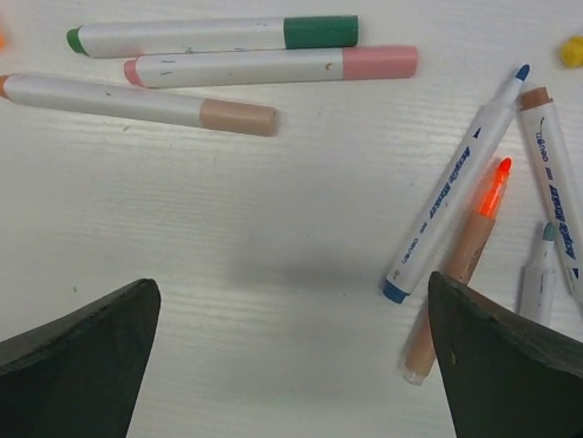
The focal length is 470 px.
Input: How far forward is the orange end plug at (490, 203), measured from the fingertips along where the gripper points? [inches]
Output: About 2.0 in.
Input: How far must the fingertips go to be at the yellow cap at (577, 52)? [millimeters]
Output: About 147 mm.
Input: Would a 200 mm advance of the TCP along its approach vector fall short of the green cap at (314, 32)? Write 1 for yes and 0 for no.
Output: 0
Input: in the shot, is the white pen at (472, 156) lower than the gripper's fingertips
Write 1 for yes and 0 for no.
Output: 0.
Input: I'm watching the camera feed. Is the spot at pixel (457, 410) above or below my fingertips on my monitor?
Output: Below.
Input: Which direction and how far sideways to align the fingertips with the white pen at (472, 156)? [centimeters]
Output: 7.4 cm right.
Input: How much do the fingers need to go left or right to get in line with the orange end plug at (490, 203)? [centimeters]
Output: 8.2 cm right.
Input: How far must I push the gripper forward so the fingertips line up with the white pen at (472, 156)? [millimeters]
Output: About 64 mm.
